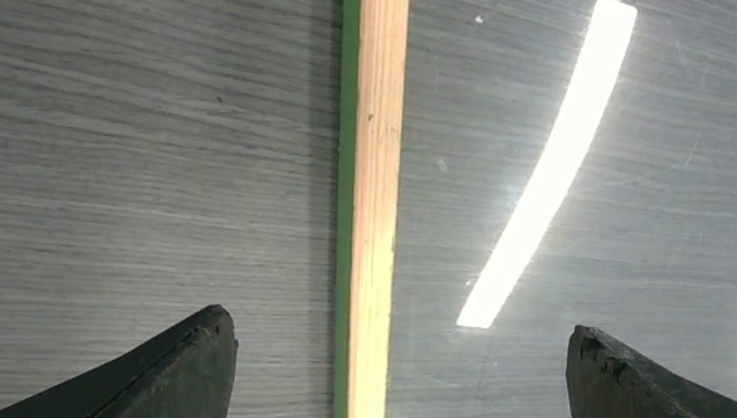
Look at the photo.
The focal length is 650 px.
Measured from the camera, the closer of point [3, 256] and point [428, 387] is point [3, 256].
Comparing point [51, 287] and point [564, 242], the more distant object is point [564, 242].
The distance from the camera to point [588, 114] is 0.25 meters.
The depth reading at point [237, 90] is 0.21 meters.
